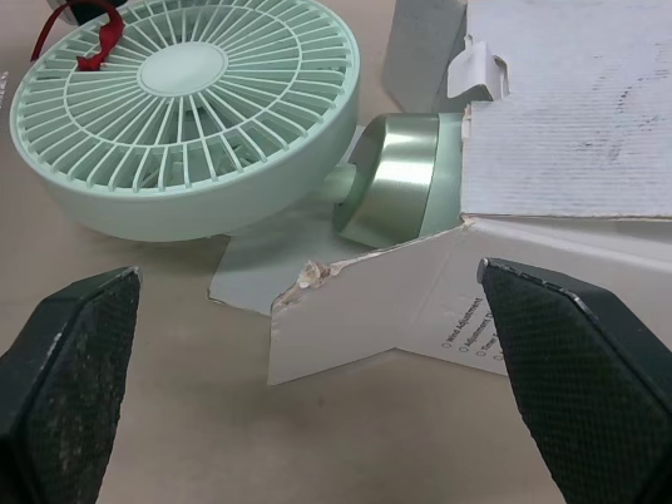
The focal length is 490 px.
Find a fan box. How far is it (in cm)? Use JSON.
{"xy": [556, 74], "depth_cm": 17.6}
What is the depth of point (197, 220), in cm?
17.4
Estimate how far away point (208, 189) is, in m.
0.164
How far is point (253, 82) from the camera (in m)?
0.197
